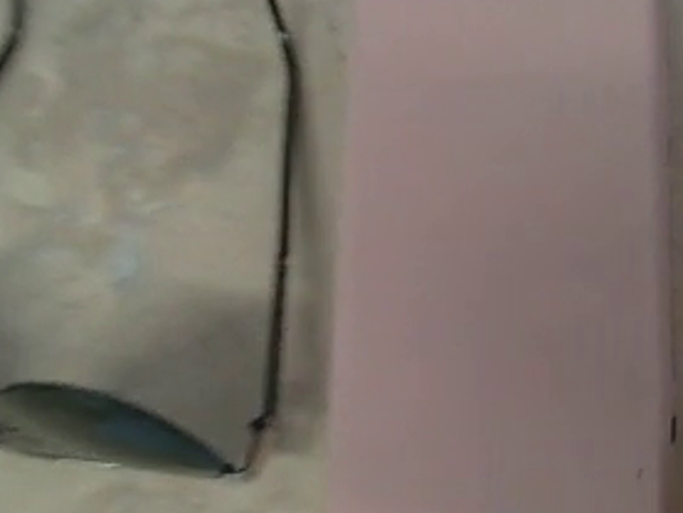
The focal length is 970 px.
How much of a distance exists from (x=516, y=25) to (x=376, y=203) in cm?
4.9

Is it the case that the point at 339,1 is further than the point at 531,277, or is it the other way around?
the point at 339,1

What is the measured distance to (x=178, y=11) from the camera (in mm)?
287

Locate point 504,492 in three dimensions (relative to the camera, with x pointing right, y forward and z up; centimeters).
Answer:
(3.2, 18.7, -4.7)

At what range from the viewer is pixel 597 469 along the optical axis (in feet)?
0.592

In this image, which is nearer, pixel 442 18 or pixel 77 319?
pixel 442 18

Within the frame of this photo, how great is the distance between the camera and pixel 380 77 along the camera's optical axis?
22.2 cm

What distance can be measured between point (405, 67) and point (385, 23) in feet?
0.043

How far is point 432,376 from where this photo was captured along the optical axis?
199 mm

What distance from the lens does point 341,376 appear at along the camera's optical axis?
0.207 metres

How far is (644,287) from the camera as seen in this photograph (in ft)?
0.609

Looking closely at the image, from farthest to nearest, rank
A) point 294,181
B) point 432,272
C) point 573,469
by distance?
1. point 294,181
2. point 432,272
3. point 573,469

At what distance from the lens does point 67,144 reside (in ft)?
0.946

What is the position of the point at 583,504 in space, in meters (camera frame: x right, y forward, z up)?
(0.046, 0.180, -0.047)

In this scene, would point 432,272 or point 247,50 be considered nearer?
point 432,272

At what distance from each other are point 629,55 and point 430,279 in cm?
6.1

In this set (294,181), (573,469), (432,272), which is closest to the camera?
(573,469)

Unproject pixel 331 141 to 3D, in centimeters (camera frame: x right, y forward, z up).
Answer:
(-0.2, 25.6, 2.9)

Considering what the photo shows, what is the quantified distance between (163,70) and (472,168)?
0.114 metres

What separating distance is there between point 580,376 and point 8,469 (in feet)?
0.529

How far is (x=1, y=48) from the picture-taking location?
30.7 cm

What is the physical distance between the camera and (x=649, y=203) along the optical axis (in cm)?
19.0

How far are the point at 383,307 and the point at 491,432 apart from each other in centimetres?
3.6
